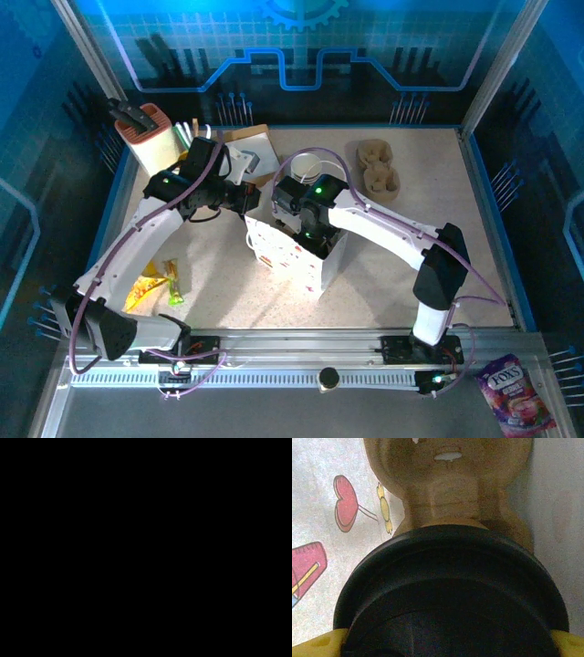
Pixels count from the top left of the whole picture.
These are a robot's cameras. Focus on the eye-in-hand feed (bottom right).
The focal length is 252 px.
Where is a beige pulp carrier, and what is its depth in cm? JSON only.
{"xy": [446, 460], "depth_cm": 18.9}
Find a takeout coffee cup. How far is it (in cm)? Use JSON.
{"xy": [453, 615], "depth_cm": 7.4}
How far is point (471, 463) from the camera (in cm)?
18.2
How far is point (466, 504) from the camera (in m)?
0.170
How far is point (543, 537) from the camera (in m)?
0.156
